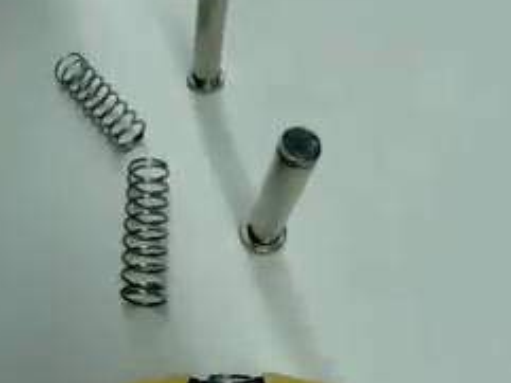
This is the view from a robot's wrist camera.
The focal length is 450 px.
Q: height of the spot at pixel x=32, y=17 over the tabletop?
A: about 0.000 m
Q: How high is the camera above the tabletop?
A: about 0.148 m
